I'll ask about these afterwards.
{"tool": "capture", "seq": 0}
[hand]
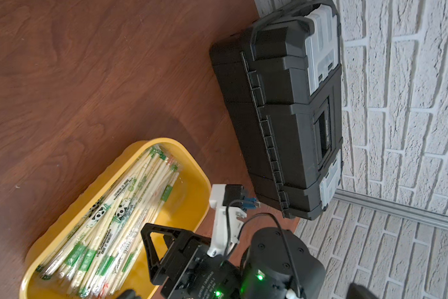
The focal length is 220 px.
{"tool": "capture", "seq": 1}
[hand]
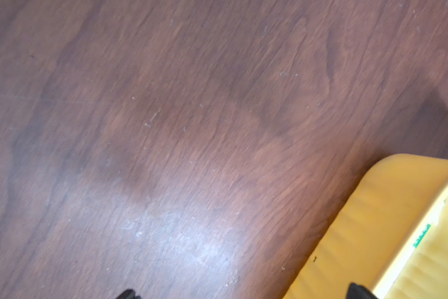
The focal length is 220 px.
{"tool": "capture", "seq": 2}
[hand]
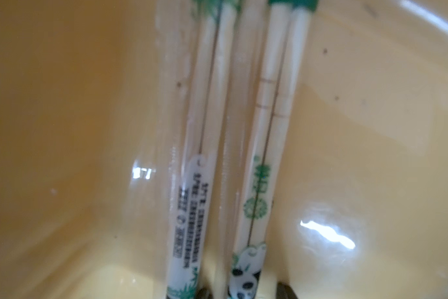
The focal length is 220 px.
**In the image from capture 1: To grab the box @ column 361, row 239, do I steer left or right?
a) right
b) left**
a

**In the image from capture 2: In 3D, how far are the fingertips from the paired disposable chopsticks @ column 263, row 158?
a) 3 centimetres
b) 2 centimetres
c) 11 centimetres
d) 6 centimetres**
d

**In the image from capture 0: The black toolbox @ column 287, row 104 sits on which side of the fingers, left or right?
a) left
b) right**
b

